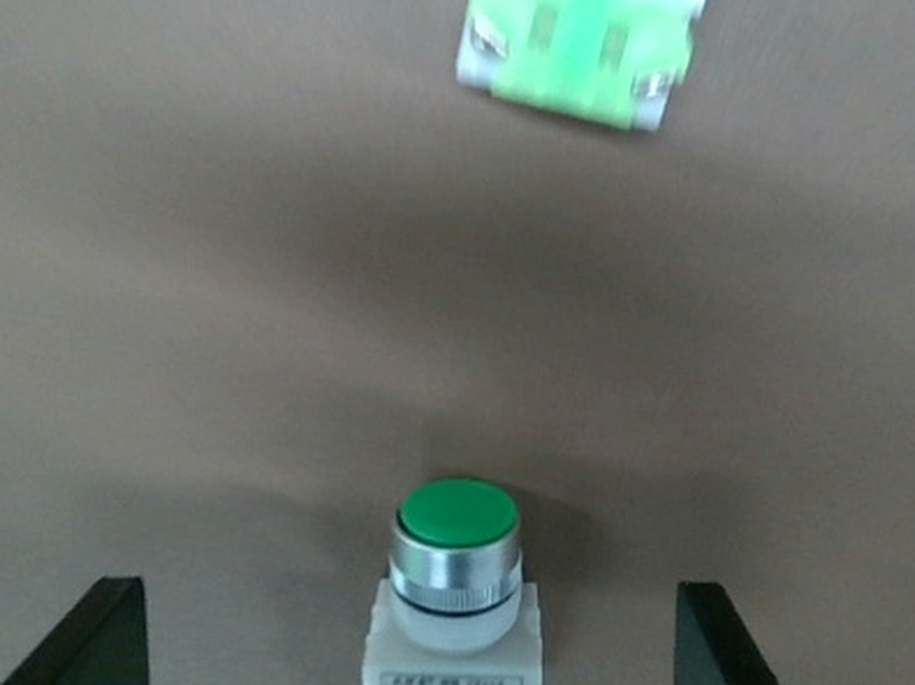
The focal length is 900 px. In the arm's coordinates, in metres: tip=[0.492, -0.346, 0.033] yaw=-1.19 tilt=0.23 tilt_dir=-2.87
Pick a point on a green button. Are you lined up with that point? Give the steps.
Green button: pixel (450, 512)
Where the gripper would land: (423, 524)
Gap right in the picture: about 0.005 m
Gap up in the picture: about 0.000 m
Picture right, in the arm's axes = (cos(yaw), sin(yaw)) = (cos(-1.19), sin(-1.19)) = (0.372, -0.928)
Picture up, in the arm's axes = (-sin(yaw), cos(yaw)) = (0.928, 0.372)
Move = gap right * picture right + gap up * picture up = 0.005 * (0.372, -0.928) + 0.000 * (0.928, 0.372) = (0.002, -0.005) m
New position = tip + move = (0.492, -0.346) + (0.002, -0.005) = (0.494, -0.351) m
Length of the move = sqrt(0.002^2 + (-0.005)^2) = 0.005 m
Lined up (within 0.02 m)? 0.005 < 0.02, so yes
